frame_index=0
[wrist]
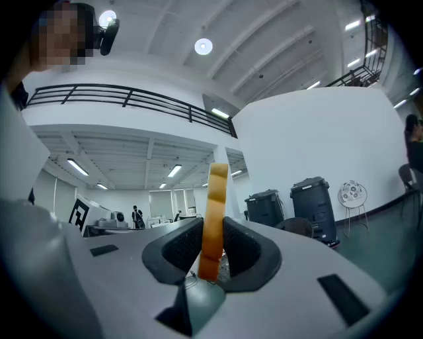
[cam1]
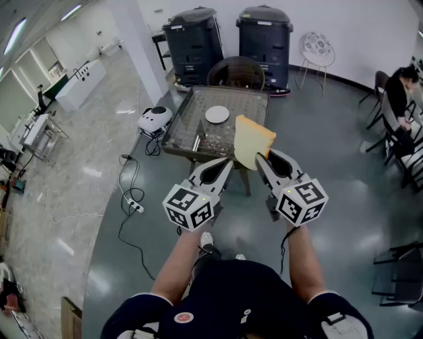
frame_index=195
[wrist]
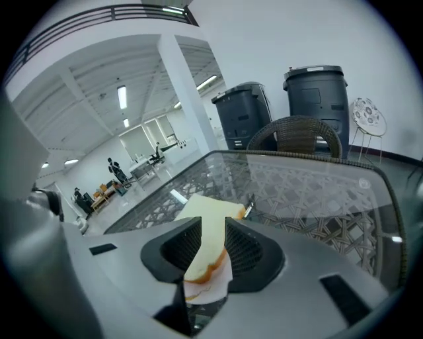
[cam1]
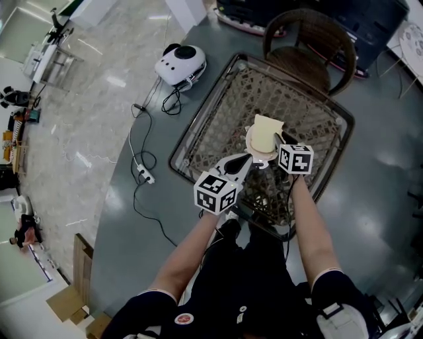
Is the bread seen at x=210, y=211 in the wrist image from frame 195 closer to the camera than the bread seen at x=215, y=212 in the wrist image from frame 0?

no

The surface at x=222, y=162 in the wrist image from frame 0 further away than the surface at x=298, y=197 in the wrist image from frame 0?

yes

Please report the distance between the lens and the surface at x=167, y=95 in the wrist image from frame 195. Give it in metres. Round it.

3.4 m

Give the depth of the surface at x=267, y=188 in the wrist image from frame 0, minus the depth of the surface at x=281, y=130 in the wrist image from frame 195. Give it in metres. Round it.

1.7 m

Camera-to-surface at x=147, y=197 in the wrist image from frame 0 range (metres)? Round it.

5.2 m

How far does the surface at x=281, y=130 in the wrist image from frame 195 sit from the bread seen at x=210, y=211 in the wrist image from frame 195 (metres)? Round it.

0.7 m

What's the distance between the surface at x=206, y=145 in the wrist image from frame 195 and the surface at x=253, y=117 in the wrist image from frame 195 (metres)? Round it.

0.8 m

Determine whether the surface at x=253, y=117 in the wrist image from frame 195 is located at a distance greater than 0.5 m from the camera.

yes

